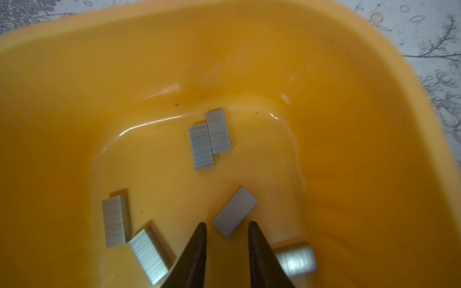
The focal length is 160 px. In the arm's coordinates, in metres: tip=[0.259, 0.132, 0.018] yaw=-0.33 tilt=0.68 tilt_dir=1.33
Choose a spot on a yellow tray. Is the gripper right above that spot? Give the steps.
Yellow tray: at (340, 156)
Going straight down, the gripper lands at: (226, 231)
Offset right in the image: about 0.055 m
Offset up in the image: about 0.038 m
Image right, in the arm's axes = (cos(yaw), sin(yaw)) = (cos(-0.33), sin(-0.33)) = (0.946, -0.324)
Image up, in the arm's axes = (-sin(yaw), cos(yaw)) = (0.324, 0.946)
Move = offset right * image right + offset up * image up = 0.055 * (0.946, -0.324) + 0.038 * (0.324, 0.946) = (0.064, 0.018) m
Target = tip + move = (0.259, 0.132) + (0.064, 0.018) = (0.323, 0.150) m
Distance to move = sqrt(0.064^2 + 0.018^2) = 0.066 m
Lined up (within 0.02 m)? 0.066 >= 0.02, so no
